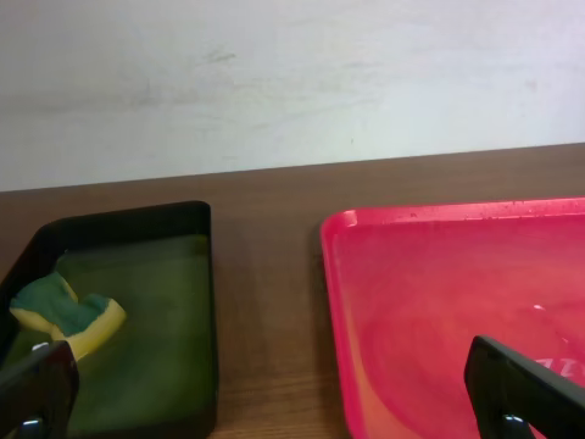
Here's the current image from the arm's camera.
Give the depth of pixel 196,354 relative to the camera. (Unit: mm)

308 millimeters, roughly.

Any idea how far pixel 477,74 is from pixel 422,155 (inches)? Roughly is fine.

5 inches or so.

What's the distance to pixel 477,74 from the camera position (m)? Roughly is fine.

Close to 0.59 meters.

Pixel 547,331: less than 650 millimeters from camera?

yes

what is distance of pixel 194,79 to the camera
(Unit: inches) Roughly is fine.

That's 22 inches.

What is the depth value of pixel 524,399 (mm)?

Roughly 76 millimeters.

